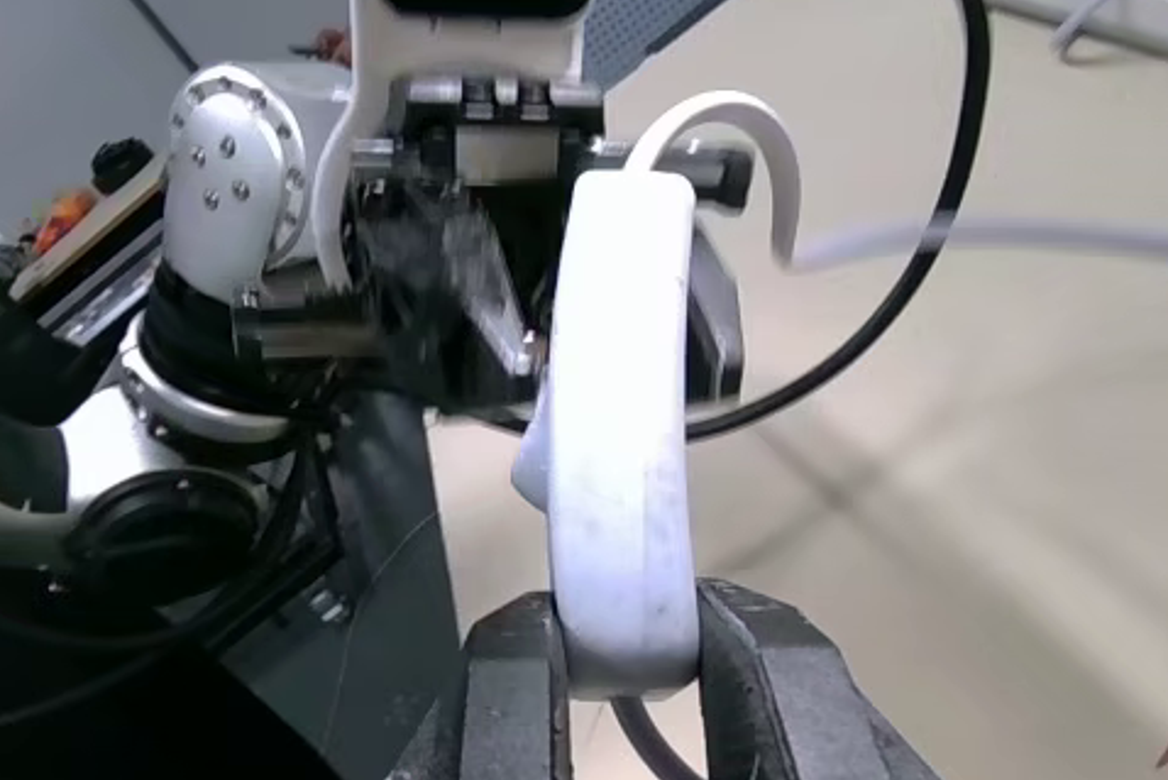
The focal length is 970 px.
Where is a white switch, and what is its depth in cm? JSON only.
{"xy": [614, 470], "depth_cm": 9.4}
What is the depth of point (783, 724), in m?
0.070
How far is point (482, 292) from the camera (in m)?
0.178
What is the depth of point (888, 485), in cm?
29.4
